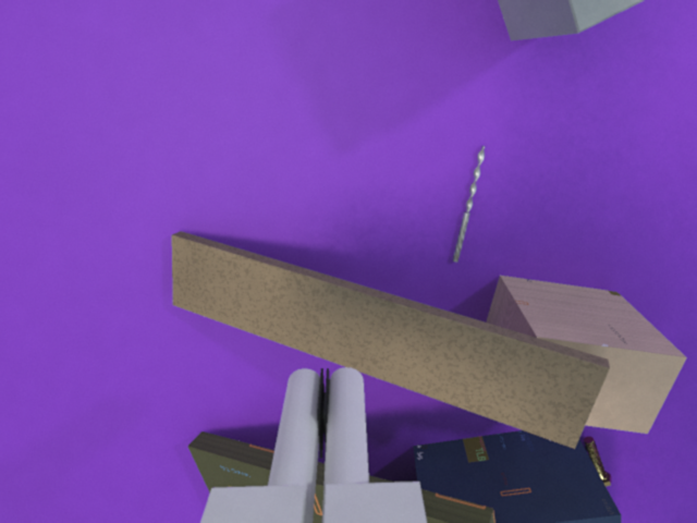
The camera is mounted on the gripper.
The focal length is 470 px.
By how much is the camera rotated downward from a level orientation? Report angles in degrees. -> 66 deg
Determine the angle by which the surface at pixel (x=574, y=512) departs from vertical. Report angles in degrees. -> 0 deg
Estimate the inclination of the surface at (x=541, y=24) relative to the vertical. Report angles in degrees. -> 0 deg
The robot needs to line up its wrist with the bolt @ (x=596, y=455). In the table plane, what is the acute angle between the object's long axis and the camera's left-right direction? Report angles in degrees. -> 65 deg
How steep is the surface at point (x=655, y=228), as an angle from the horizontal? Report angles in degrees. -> 0 deg
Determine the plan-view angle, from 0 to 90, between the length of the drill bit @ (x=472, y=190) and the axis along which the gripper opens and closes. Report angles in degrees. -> 80 deg
